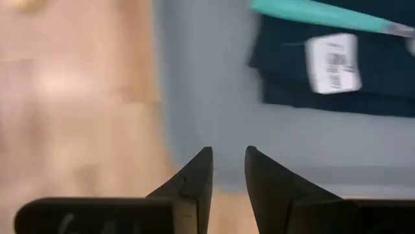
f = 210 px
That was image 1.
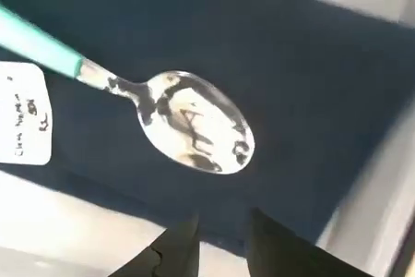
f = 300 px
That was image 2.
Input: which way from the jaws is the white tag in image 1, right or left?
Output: right
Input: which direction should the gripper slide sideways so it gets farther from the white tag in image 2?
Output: right
